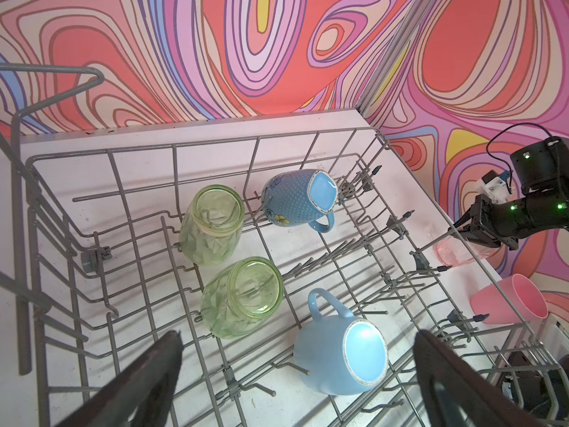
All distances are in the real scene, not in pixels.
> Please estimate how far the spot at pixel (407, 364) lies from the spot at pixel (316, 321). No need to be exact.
19 cm
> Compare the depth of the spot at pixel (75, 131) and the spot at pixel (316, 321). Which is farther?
the spot at pixel (75, 131)
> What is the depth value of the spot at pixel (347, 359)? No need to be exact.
24 cm
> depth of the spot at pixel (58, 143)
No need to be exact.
43 cm
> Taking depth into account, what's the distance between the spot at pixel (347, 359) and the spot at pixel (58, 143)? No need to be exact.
55 cm
